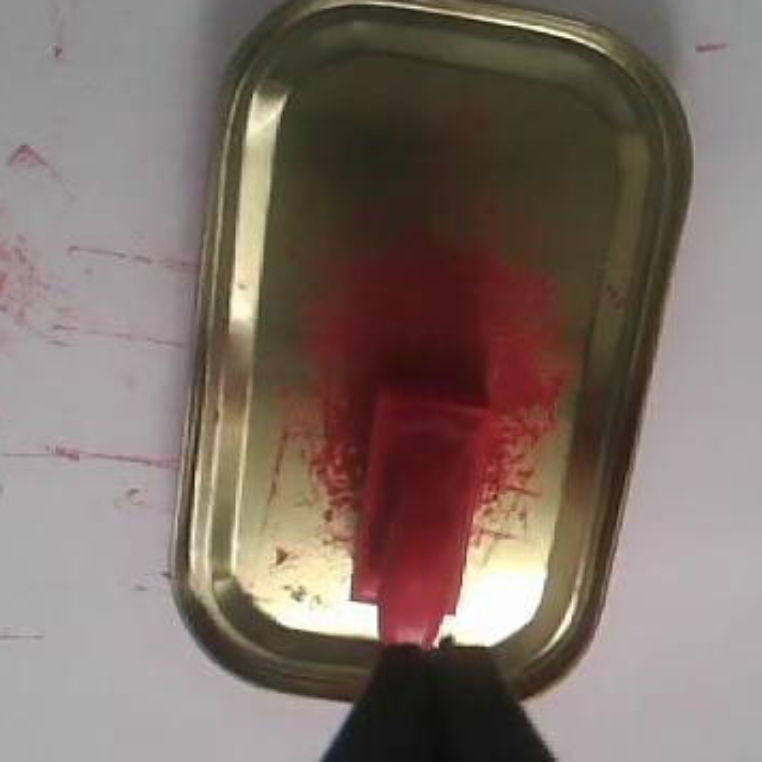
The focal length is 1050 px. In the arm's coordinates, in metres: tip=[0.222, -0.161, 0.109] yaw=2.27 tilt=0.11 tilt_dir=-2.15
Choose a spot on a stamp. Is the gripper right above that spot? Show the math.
Stamp: at (422, 510)
Spot straight below the gripper: (440, 516)
Gap right in the picture ≈ -0.004 m
Gap up in the picture ≈ 0.000 m
Picture right, in the arm's axes = (cos(yaw), sin(yaw)) = (cos(2.27), sin(2.27)) = (-0.644, 0.765)
Picture up, in the arm's axes = (-sin(yaw), cos(yaw)) = (-0.765, -0.644)
Move = gap right × picture right + gap up × picture up = -0.004 × (-0.644, 0.765) + 0.000 × (-0.765, -0.644) = (0.003, -0.003) m
Goal = tip + move = (0.222, -0.161) + (0.003, -0.003) = (0.225, -0.164) m
Length of the move = √(0.003² + (-0.003)²) = 0.004 m
Lined up (within 0.02 m)? 0.004 < 0.02, so yes
